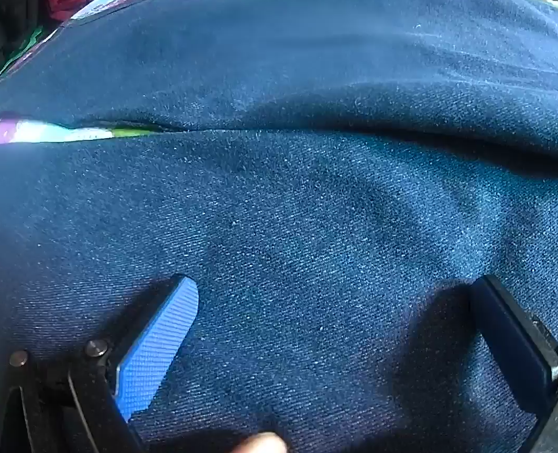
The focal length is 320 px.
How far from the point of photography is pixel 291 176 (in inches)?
4.82

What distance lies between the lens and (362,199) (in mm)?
118

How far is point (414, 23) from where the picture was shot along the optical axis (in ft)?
0.510

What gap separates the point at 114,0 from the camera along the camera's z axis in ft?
1.357

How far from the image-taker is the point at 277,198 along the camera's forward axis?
12.4 cm

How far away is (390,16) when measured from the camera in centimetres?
16.2

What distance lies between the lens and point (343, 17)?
168 millimetres

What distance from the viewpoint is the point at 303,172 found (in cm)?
12.2
